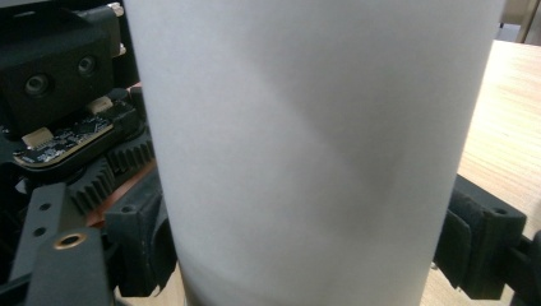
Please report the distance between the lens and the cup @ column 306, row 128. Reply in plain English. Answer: 4.1 centimeters.
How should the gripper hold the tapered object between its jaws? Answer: Grip it gently from both sides and keep it upright, so it isn't crushed or tipped.
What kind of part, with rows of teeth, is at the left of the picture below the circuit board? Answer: Gears
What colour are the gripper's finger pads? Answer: Black
